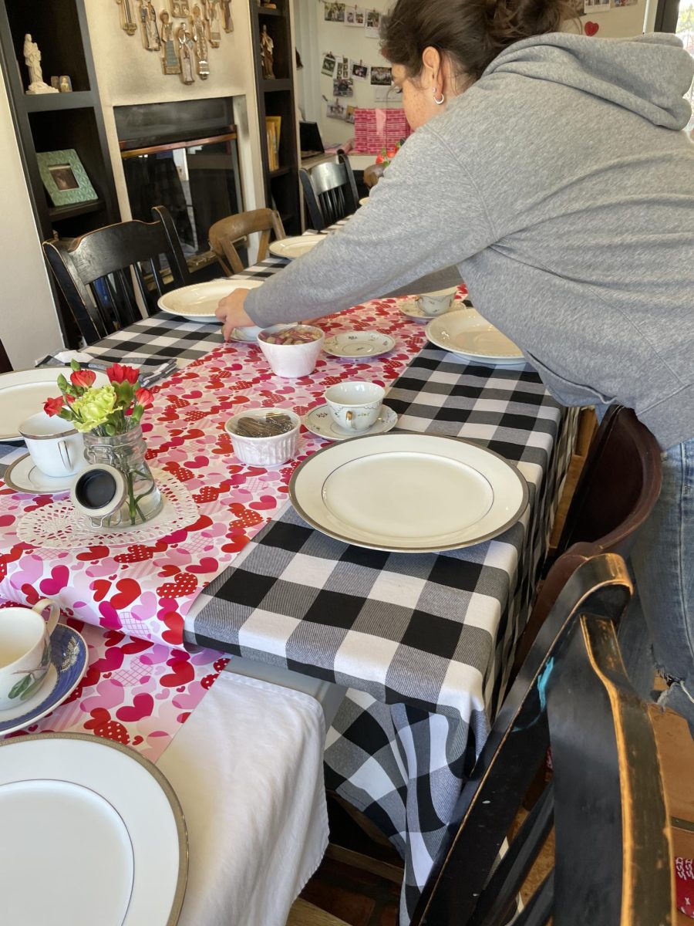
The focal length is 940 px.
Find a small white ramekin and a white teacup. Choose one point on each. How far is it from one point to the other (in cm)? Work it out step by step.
Small white ramekin: pixel (264, 444), depth: about 118.4 cm
White teacup: pixel (54, 444), depth: about 115.0 cm
Gap across the image: about 25.6 cm
Depth gap = 118.4 - 115.0 = 3.4 cm
Total distance = sqrt(gap across the image^2 + depth gap^2) = sqrt(25.6^2 + 3.4^2) = 25.8 cm
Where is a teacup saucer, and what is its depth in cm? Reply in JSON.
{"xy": [339, 434], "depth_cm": 125.1}
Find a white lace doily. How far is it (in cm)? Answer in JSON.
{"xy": [82, 528], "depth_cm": 109.3}
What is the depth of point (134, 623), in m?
0.98
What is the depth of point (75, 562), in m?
1.03
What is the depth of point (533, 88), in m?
1.12
